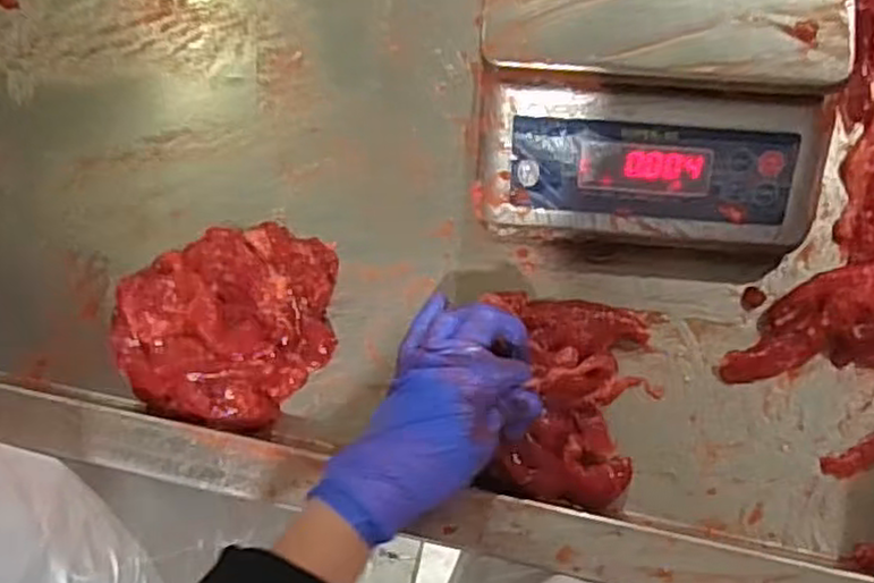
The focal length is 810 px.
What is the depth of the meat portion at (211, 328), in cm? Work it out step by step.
Edges: (110, 331), (334, 331)
Physical size ~ 15.7 cm
Size in pixels = 334 - 110 = 224 px
Depth = focal length * physical size / size in pixels = 810 * 15.7 / 224 = 56.8 cm
